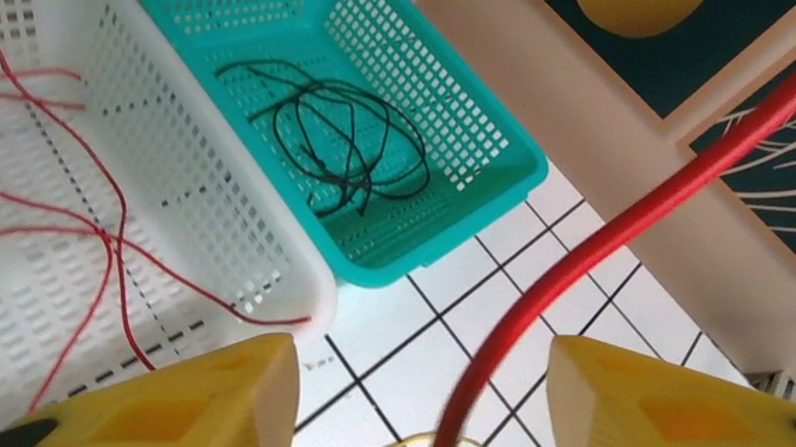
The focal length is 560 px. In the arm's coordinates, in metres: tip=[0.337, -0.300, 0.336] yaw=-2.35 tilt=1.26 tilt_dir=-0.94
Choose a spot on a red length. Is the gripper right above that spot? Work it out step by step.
Red length: pixel (629, 227)
Going straight down, the gripper lands at: (421, 361)
Error right in the image ≈ 0.006 m
Error up in the image ≈ 0.001 m
Image right, in the arm's axes = (cos(yaw), sin(yaw)) = (cos(-2.35), sin(-2.35)) = (-0.703, -0.711)
Image up, in the arm's axes = (-sin(yaw), cos(yaw)) = (0.711, -0.703)
Move = error right × image right + error up × image up = 0.006 × (-0.703, -0.711) + 0.001 × (0.711, -0.703) = (-0.004, -0.005) m
Target = tip + move = (0.337, -0.300) + (-0.004, -0.005) = (0.333, -0.305) m
Length of the move = √((-0.004)² + (-0.005)²) = 0.006 m
Lined up (within 0.02 m)? 0.006 < 0.02, so yes
